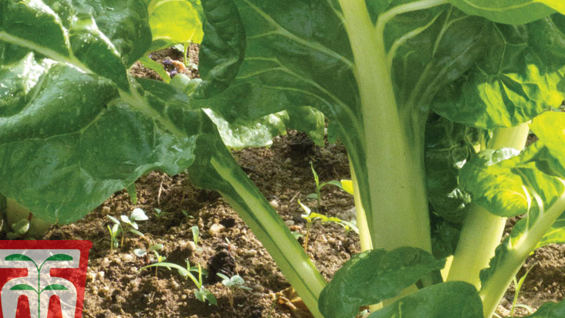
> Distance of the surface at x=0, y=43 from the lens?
29.7 inches
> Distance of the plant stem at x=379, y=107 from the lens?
31.0 inches
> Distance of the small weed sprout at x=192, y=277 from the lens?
33.3 inches
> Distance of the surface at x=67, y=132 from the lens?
29.8 inches
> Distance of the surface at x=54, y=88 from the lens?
29.7 inches
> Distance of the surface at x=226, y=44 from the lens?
30.2 inches
